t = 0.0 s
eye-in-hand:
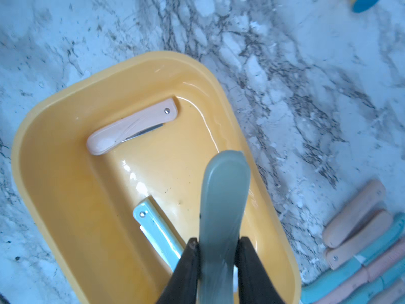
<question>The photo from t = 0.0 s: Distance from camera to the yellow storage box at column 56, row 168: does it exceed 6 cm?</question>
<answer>yes</answer>
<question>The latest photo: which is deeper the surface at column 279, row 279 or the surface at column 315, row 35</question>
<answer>The farther one is the surface at column 315, row 35.</answer>
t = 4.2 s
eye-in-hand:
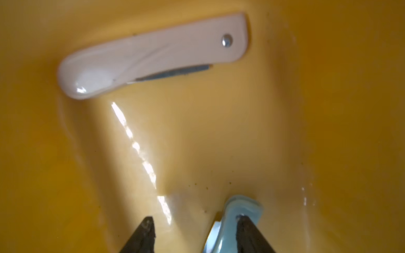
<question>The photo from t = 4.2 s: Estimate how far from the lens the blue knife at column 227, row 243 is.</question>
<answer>Approximately 11.4 cm.</answer>
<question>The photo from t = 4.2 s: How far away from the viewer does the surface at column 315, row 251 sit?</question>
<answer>Roughly 12.9 cm from the viewpoint.</answer>
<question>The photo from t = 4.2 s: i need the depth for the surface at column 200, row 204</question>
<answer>The camera is 11.8 cm from the surface at column 200, row 204.</answer>
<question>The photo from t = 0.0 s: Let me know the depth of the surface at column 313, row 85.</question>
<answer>Looks like 19.7 cm.</answer>
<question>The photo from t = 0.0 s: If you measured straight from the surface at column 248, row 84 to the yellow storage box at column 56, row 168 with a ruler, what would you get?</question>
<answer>Best guess: 19.9 cm.</answer>
